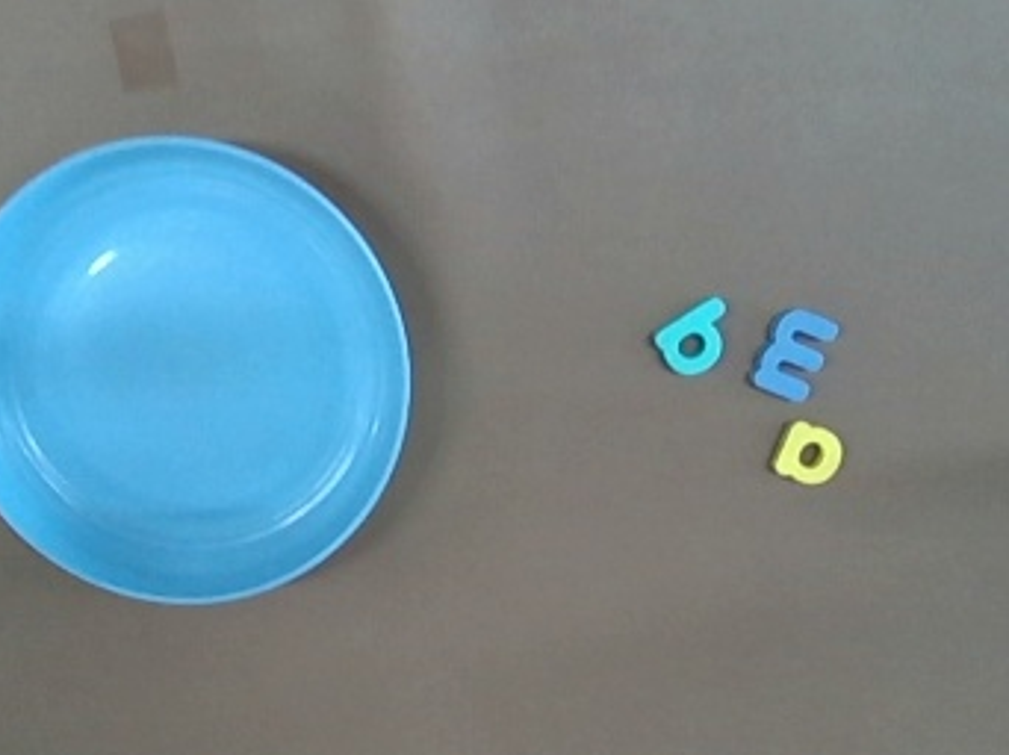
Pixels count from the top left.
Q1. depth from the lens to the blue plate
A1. About 0.496 m

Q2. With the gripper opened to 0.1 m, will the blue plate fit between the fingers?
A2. Nope

